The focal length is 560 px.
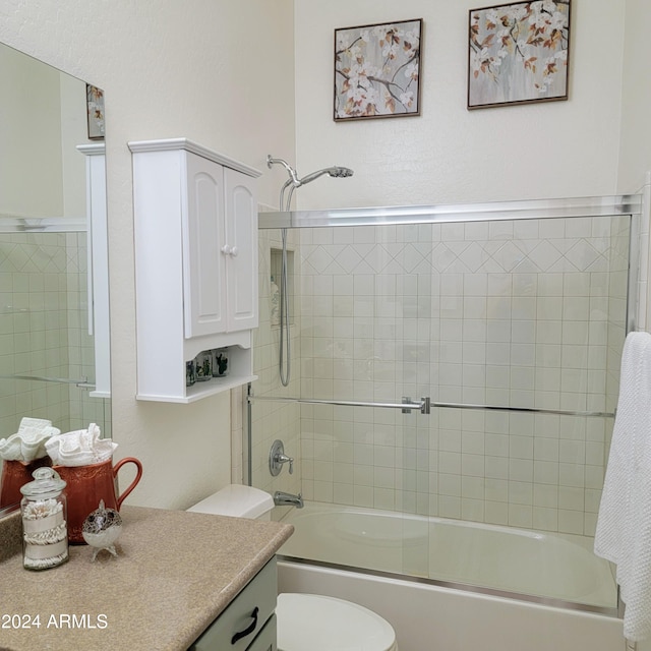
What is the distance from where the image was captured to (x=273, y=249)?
8.32ft

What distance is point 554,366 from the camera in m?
2.51

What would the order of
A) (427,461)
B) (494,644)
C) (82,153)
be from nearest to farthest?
(82,153)
(494,644)
(427,461)

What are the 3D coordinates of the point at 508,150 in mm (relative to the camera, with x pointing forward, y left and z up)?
(2869, -931, 895)

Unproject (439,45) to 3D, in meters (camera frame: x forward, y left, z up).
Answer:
(2.94, -0.60, 1.46)

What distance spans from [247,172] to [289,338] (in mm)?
851

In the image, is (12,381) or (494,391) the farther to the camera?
(494,391)

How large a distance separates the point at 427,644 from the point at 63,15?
247 cm

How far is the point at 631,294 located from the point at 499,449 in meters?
0.94

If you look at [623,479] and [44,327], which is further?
[623,479]

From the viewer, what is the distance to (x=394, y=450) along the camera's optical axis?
8.33ft

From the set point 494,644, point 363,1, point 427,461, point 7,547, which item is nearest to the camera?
point 7,547

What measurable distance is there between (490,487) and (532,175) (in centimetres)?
156

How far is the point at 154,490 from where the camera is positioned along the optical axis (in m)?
1.87

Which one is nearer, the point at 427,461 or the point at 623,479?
the point at 623,479

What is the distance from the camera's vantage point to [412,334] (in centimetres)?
250

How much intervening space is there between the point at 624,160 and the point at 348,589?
227cm

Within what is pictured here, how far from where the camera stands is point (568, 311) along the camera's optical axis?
2.46 meters

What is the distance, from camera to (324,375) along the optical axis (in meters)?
2.61

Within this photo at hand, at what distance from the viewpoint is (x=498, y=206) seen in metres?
2.22

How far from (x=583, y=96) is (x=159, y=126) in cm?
206

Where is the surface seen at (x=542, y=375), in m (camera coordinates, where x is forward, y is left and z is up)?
(2.54, -0.98, -0.23)

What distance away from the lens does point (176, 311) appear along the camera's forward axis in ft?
5.61
